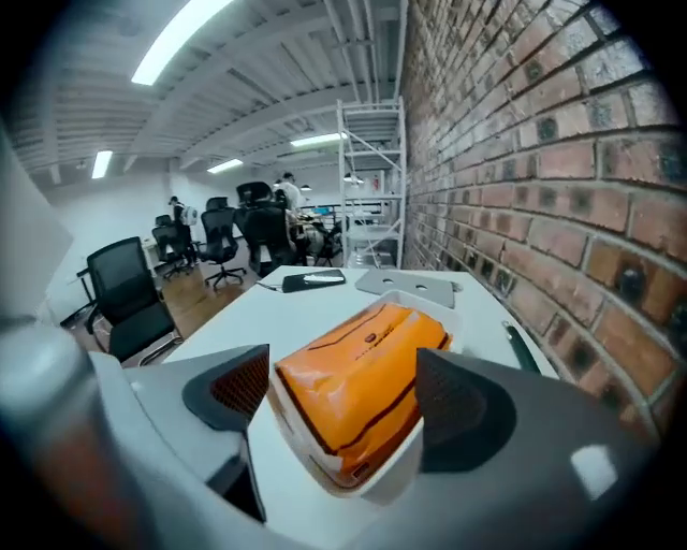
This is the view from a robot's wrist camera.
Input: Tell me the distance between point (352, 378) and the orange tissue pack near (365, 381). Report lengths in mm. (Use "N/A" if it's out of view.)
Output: 9 millimetres
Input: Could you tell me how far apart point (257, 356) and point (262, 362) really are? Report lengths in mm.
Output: 7 millimetres
